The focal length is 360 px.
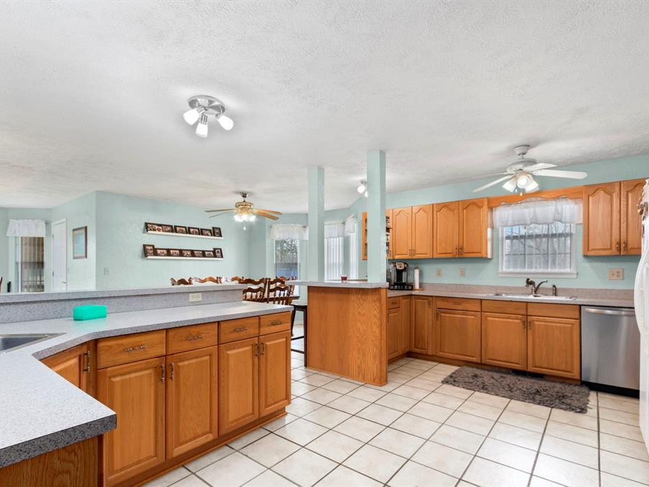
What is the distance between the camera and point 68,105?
254 centimetres

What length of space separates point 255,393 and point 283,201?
4420 millimetres

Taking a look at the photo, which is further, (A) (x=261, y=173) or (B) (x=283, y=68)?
(A) (x=261, y=173)

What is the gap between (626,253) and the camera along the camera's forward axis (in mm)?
3777

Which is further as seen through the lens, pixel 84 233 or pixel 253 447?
pixel 84 233

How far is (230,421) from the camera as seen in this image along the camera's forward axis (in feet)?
7.73

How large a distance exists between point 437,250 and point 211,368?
3.60 meters

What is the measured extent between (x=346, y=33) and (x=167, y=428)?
2371 millimetres

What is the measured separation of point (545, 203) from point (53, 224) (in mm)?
8338

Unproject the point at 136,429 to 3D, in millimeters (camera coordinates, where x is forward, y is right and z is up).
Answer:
(1877, -1017, -1001)

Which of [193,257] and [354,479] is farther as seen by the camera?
[193,257]

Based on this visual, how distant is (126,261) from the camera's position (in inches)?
231

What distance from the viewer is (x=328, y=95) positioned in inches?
97.6

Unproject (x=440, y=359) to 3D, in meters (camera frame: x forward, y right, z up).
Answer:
(4.52, 1.45, -1.45)

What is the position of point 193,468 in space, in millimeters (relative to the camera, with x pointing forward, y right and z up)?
(2109, -788, -1353)

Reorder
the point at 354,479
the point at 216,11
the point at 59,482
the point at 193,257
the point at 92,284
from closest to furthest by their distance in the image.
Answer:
1. the point at 59,482
2. the point at 216,11
3. the point at 354,479
4. the point at 92,284
5. the point at 193,257

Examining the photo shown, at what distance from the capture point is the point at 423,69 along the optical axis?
2.17m

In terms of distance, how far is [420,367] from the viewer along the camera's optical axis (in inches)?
170

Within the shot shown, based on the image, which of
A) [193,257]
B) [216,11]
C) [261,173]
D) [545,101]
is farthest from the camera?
[193,257]

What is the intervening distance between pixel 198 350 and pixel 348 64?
195 centimetres

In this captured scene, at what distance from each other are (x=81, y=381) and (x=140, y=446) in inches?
19.9

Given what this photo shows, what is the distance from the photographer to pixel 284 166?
4249mm

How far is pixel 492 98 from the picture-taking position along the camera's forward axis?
2.53 m
